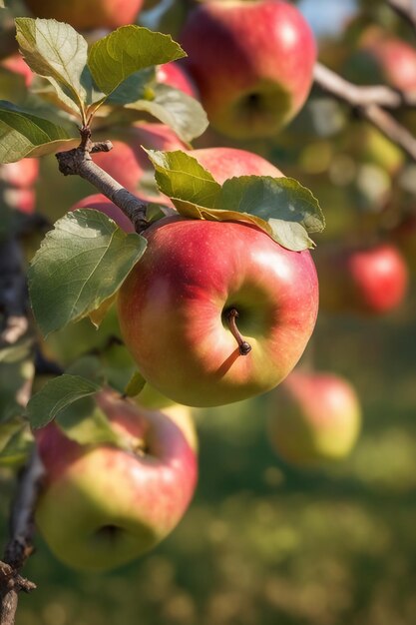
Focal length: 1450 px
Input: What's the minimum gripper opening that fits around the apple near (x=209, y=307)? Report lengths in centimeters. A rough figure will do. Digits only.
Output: 7
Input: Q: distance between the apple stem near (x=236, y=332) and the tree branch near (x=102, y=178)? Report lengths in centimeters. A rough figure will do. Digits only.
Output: 8
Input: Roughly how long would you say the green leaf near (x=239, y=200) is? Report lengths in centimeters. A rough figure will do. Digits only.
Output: 6
